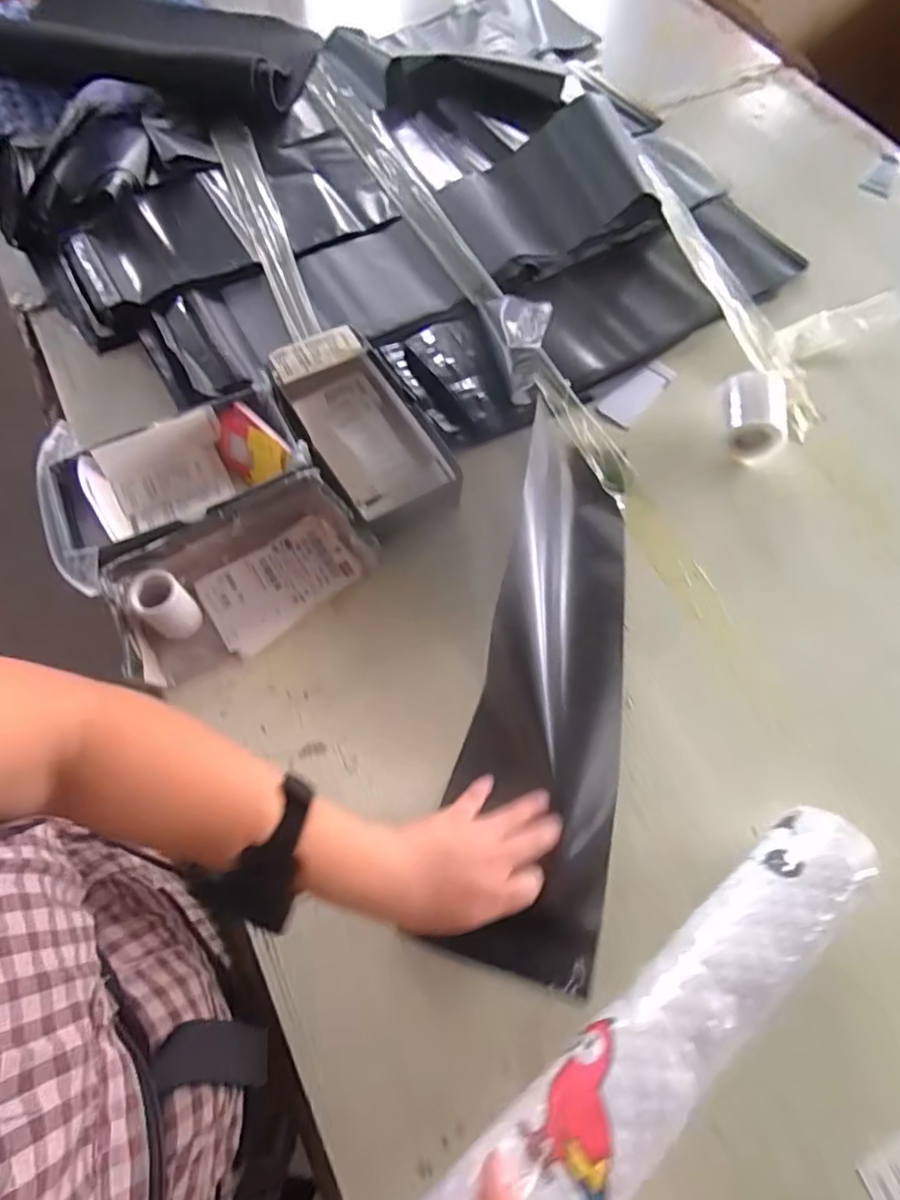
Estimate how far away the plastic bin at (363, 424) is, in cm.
59.5
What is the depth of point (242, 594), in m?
0.510
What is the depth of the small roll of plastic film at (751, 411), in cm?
62.1
